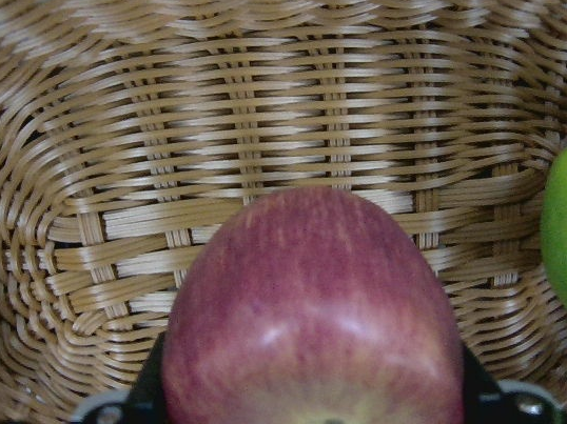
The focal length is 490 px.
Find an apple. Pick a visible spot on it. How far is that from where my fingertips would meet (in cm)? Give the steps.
Where the fingertips would meet: at (302, 347), depth ~ 16.0 cm
Apple: at (312, 318), depth ~ 11.6 cm
Ahead = object depth - fingertip depth = 11.6 - 16.0 = -4.4 cm
Right of the fingertips ~ -0.1 cm
Down from the fingertips ~ -2.3 cm
Distance = sqrt(ahead**2 + right**2 + down**2) = sqrt((-4.4)**2 + (-0.1)**2 + (-2.3)**2) = 5.0 cm
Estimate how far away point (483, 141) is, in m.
0.195
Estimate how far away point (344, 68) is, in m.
0.186
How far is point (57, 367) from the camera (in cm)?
19.6
